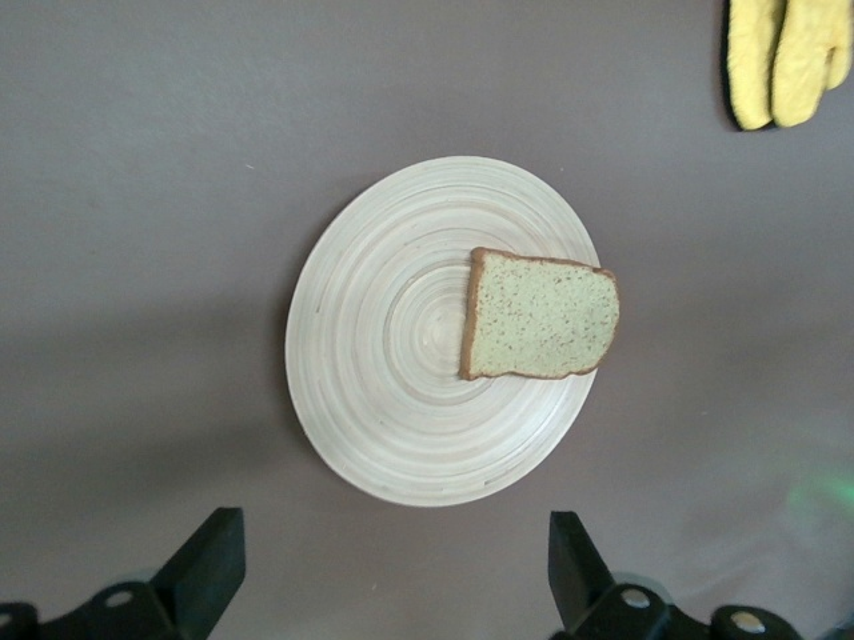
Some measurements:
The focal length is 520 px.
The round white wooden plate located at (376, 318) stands 3.6 centimeters high.
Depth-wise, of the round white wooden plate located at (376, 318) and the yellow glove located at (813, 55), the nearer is the round white wooden plate.
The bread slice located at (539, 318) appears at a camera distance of 45.7 centimeters.
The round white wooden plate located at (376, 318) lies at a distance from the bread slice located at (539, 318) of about 14.4 centimeters.
